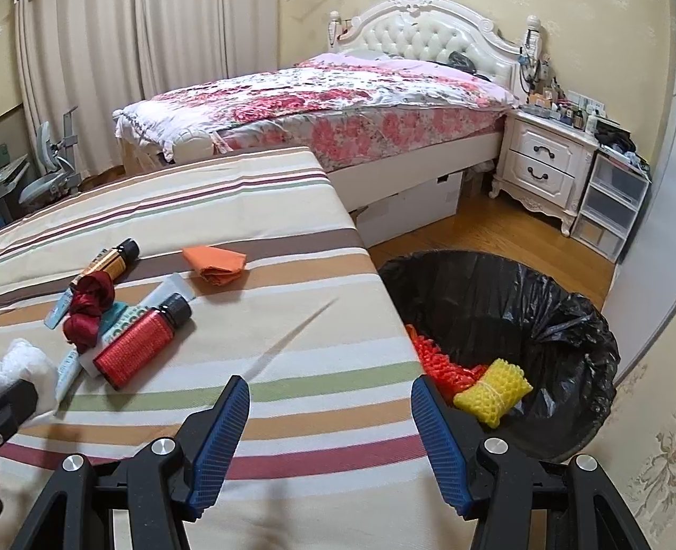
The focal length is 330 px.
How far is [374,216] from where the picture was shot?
1.264m

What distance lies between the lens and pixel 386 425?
142 mm

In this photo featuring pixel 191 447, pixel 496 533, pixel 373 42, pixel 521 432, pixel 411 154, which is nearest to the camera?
pixel 496 533

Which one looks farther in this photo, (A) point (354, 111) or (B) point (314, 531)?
(A) point (354, 111)

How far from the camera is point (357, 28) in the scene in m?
2.252

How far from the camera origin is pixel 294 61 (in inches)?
115.67

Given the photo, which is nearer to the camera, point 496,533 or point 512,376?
point 496,533

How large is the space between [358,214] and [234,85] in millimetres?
863

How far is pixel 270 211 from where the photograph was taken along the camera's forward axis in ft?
0.987

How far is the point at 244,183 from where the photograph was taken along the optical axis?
35.8 cm

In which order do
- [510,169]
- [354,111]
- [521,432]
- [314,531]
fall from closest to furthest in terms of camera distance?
[314,531], [521,432], [354,111], [510,169]

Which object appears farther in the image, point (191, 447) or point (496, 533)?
point (191, 447)

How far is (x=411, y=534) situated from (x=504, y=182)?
6.333 feet

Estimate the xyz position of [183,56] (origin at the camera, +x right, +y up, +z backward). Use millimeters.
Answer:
(-1343, 1976, -2206)

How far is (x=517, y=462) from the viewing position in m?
0.063

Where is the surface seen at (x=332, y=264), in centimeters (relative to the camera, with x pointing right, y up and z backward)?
(-0.4, 0.8, -23.6)

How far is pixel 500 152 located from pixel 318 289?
73.04 inches

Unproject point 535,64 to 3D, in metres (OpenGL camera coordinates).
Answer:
(1.195, 1.303, -1.414)

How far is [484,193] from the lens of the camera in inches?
70.81

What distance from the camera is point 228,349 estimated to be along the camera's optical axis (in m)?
0.178

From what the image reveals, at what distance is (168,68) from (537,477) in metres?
3.223

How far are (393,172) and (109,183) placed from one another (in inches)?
37.35

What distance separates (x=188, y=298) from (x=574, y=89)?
2250 millimetres
